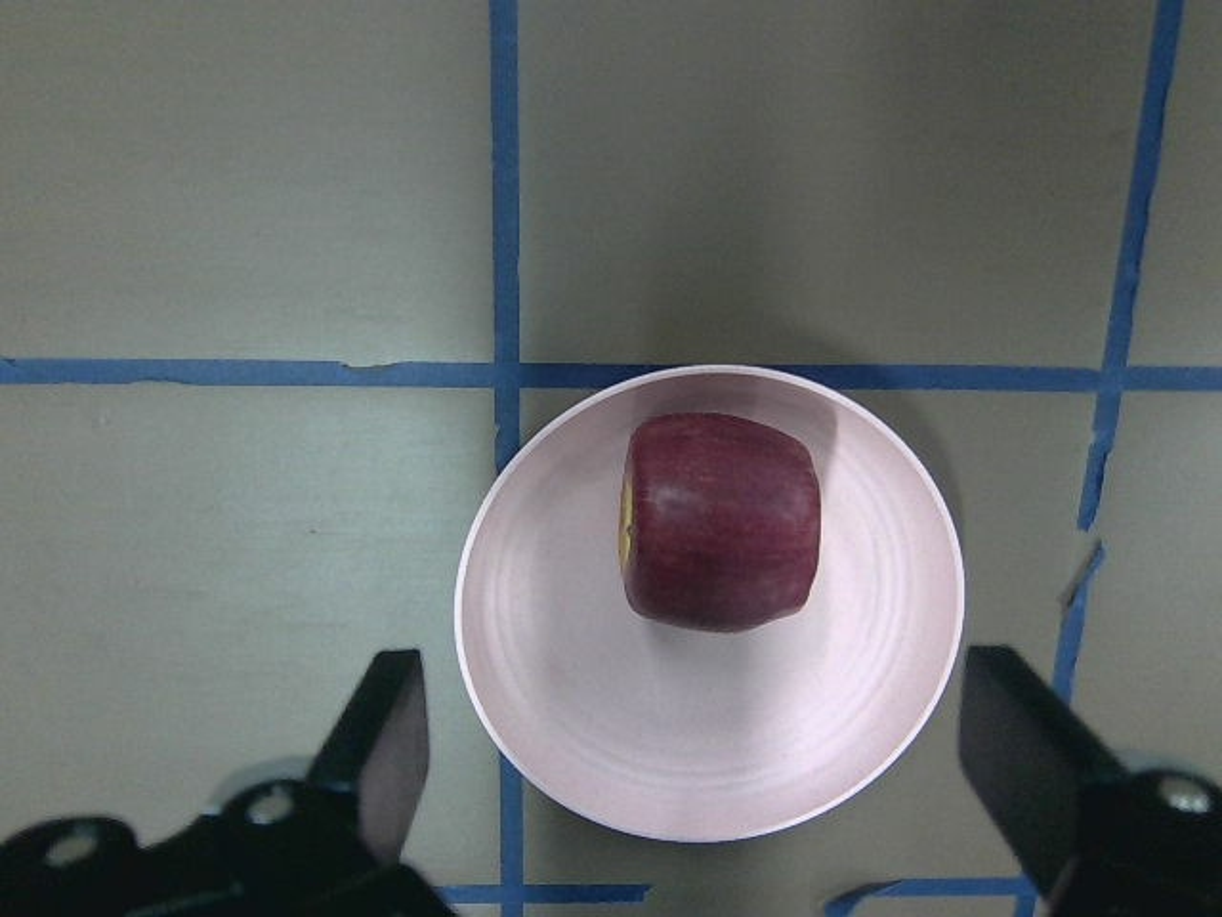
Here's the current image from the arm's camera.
Up or down: where is the apple in the image relative to the plate @ (673, 734)?
=> Up.
Does the plate @ (673, 734) measure less than 3.8 inches in width?
=> No.
